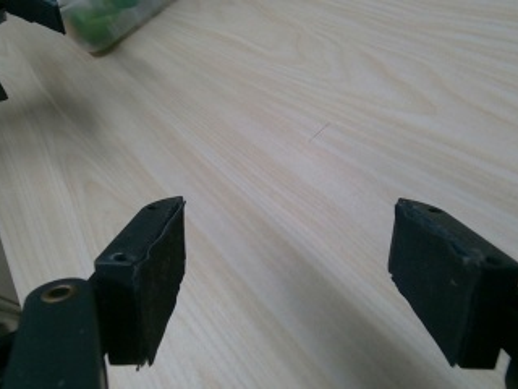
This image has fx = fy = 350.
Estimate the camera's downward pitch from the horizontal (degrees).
53 deg
